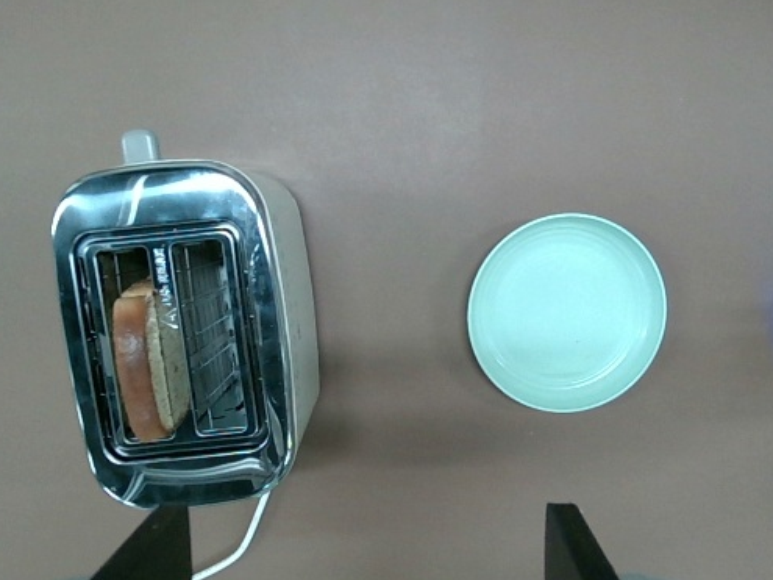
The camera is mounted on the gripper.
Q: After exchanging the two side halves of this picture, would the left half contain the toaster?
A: no
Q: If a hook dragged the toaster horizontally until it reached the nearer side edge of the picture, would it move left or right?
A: left
